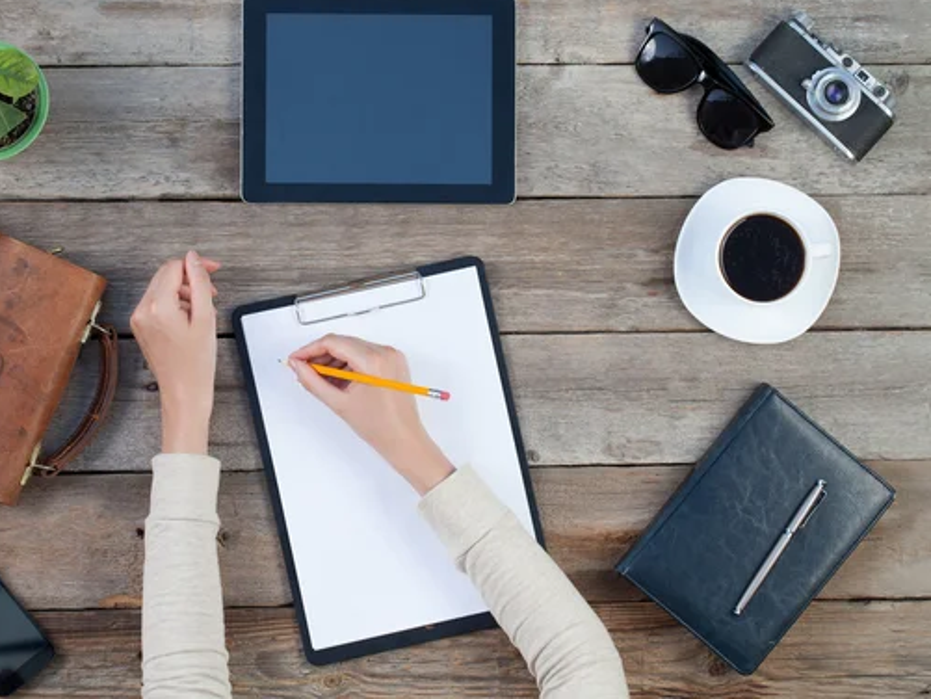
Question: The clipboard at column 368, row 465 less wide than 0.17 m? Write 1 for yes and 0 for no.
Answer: 0

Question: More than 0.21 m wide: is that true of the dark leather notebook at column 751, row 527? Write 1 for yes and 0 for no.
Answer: 0

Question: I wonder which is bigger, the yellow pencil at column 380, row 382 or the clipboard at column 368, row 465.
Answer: The clipboard

